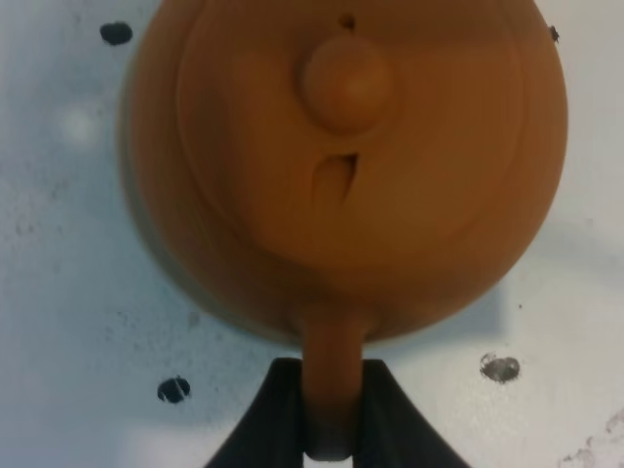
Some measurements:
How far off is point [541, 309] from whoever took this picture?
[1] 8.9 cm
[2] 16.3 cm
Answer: [2]
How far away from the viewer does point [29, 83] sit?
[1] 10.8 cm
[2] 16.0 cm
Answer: [2]
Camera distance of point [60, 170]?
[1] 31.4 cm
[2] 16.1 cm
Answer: [2]
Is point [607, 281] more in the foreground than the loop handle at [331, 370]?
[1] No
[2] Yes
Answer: [1]
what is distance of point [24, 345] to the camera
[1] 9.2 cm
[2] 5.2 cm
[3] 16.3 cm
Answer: [3]
